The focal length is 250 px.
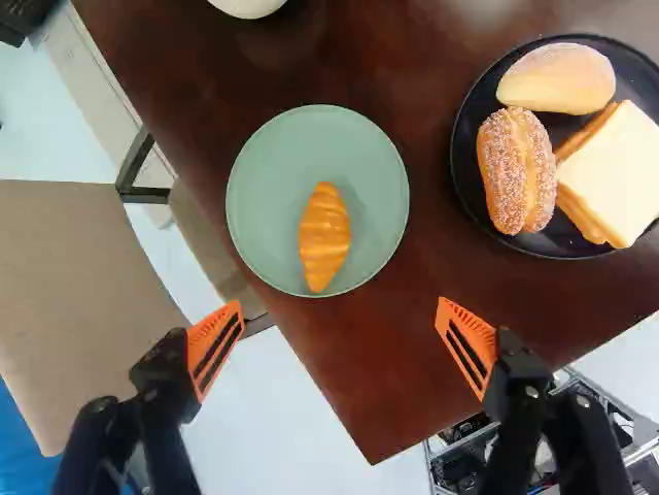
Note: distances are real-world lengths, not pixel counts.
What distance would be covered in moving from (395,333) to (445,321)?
0.593 ft

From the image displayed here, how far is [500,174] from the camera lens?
255 mm

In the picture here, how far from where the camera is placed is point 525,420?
0.094 meters

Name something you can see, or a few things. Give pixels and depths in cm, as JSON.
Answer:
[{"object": "toast", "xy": [614, 170], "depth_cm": 24.6}, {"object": "black plate", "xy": [472, 154], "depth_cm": 30.6}, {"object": "green plate", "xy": [262, 206], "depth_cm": 35.8}, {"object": "table", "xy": [381, 361], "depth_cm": 34.5}, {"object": "croissant", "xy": [324, 237], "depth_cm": 30.5}]

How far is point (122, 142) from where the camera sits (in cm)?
133.2

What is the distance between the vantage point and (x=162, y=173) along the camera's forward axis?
3.973 ft

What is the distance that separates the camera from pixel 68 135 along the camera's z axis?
1.410 metres

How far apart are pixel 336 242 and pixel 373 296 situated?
0.095 meters

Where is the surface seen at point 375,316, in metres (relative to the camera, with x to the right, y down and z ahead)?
(0.049, 0.082, 0.343)

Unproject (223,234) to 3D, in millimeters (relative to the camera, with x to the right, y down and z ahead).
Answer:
(-180, -35, 381)

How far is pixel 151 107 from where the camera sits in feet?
1.291

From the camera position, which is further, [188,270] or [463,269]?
[188,270]

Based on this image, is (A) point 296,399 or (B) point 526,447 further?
(A) point 296,399

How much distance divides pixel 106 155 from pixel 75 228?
1.329m

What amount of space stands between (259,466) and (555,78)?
173.1 centimetres

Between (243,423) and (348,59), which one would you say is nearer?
(348,59)

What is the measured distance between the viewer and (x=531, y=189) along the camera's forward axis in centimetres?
24.7

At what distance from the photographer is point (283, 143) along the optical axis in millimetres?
345
